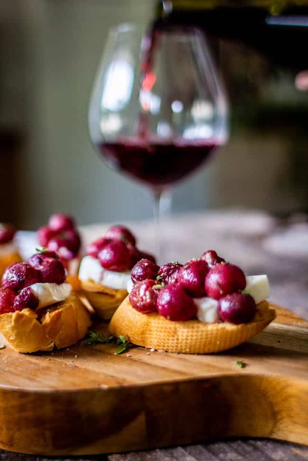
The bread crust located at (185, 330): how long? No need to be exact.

Approximately 8 cm.

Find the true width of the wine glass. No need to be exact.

Maybe 10 cm.

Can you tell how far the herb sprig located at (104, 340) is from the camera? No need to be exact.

Roughly 46 cm.

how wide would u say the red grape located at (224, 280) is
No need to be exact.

Maybe 2 cm.

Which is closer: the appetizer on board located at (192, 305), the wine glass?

The appetizer on board is in front.

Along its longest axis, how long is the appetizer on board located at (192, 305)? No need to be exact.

It's 8 cm long.

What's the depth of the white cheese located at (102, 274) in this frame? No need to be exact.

It's about 51 cm away.

